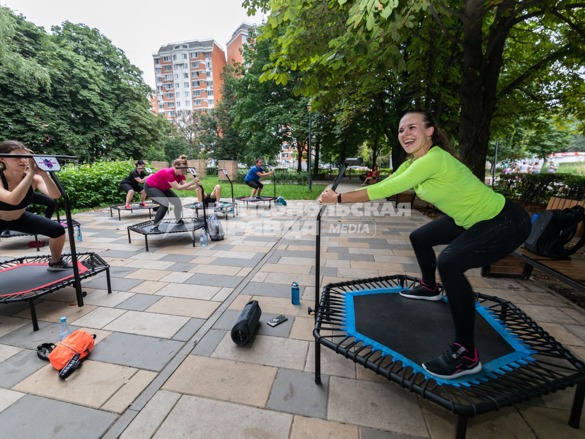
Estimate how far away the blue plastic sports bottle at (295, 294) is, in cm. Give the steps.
Opposite edges: (295, 281), (295, 305)
True size ≈ 25.8 cm
Size in pixels = 305 − 281 = 24 px
Focal length ≈ 280 px
Distance = focal length × true size ÷ size in pixels = 280 × 25.8 ÷ 24 = 301.0 cm
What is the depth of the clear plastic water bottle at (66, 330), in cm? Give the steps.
Opposite edges: (61, 316), (61, 340)
True size ≈ 20.6 cm
Size in pixels = 340 − 316 = 24 px
Distance = focal length × true size ÷ size in pixels = 280 × 20.6 ÷ 24 = 240.3 cm
